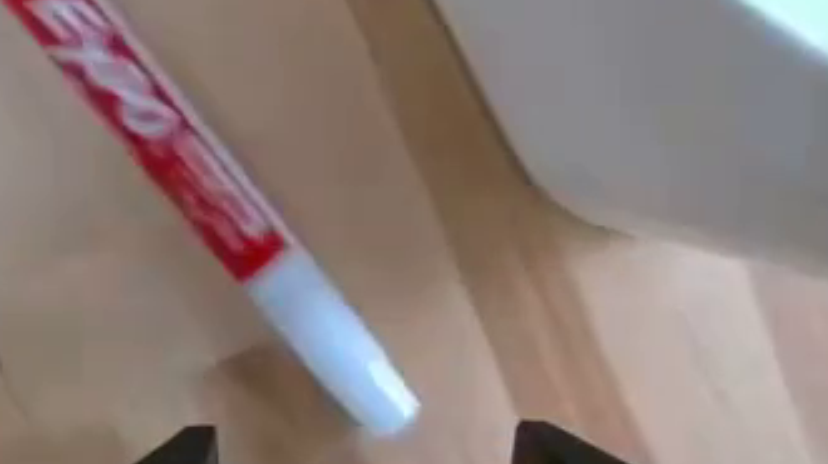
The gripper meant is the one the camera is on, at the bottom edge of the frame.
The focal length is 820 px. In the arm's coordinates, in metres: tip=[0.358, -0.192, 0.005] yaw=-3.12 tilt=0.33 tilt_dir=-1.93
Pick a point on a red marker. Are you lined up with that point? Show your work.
Red marker: at (139, 124)
Where the gripper would land: (355, 433)
Error right in the image: about -0.032 m
Error up in the image: about 0.044 m
Image right, in the arm's axes = (cos(yaw), sin(yaw)) = (cos(-3.12), sin(-3.12)) = (-1.000, -0.022)
Image up, in the arm's axes = (-sin(yaw), cos(yaw)) = (0.022, -1.000)
Move = error right * image right + error up * image up = -0.032 * (-1.000, -0.022) + 0.044 * (0.022, -1.000) = (0.033, -0.043) m
New position = tip + move = (0.358, -0.192) + (0.033, -0.043) = (0.391, -0.235) m
Length of the move = sqrt(0.033^2 + (-0.043)^2) = 0.054 m
Lined up (within 0.02 m)? 0.054 >= 0.02, so no
